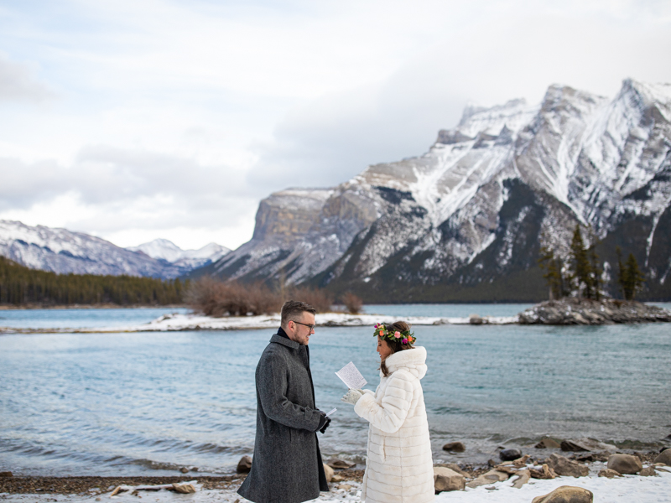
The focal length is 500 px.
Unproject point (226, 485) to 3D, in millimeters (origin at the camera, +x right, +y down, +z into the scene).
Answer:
(-1901, 4099, 8715)

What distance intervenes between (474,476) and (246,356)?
80.9 ft

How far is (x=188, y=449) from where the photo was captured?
11424mm

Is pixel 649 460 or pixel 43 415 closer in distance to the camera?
pixel 649 460

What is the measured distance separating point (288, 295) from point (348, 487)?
69.4 meters

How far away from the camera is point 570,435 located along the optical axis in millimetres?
12425

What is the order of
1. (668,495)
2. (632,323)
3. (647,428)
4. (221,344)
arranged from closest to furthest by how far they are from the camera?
(668,495) < (647,428) < (221,344) < (632,323)

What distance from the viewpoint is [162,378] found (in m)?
23.1

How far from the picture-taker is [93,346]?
4066 centimetres

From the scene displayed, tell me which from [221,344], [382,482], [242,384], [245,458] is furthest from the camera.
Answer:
[221,344]

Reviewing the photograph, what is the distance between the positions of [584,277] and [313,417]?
75732 millimetres

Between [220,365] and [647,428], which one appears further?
[220,365]

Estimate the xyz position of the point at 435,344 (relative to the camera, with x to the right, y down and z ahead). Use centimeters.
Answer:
(803, 748, 4050)

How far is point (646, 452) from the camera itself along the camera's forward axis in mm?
10874

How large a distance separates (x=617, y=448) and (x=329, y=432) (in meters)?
6.71

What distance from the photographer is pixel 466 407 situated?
1630cm

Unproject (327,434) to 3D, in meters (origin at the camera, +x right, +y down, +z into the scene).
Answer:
(-0.21, 4.76, 13.00)

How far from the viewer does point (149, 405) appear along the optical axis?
1669 cm

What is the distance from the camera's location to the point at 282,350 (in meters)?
4.31

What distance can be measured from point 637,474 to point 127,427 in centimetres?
1184

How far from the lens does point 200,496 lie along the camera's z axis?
7.89 meters

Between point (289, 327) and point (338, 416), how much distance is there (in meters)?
11.4

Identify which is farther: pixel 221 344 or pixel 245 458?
pixel 221 344
